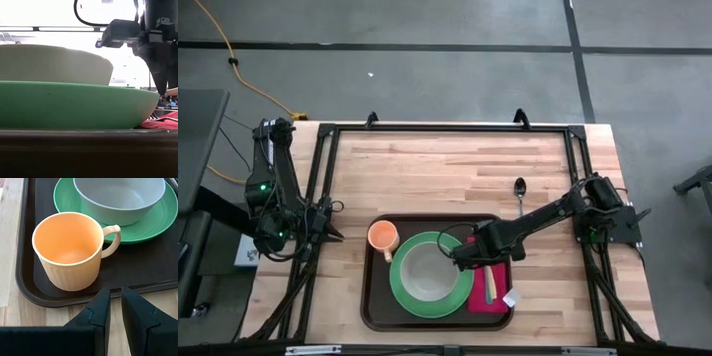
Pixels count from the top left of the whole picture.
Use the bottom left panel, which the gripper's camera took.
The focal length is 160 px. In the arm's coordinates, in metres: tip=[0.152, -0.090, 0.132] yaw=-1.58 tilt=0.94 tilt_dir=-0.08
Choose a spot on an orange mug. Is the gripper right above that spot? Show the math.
Orange mug: pixel (69, 251)
Spot straight below the gripper: (101, 335)
Error right in the image ≈ -0.055 m
Error up in the image ≈ 0.120 m
Image right, in the arm's axes = (cos(yaw), sin(yaw)) = (cos(-1.58), sin(-1.58)) = (-0.009, -1.000)
Image up, in the arm's axes = (-sin(yaw), cos(yaw)) = (1.000, -0.009)
Move = error right * image right + error up * image up = -0.055 * (-0.009, -1.000) + 0.120 * (1.000, -0.009) = (0.120, 0.054) m
Target = tip + move = (0.152, -0.090) + (0.120, 0.054) = (0.272, -0.036) m
Length of the move = sqrt(0.120^2 + 0.054^2) = 0.132 m
Lined up (within 0.02 m)? 0.132 >= 0.02, so no
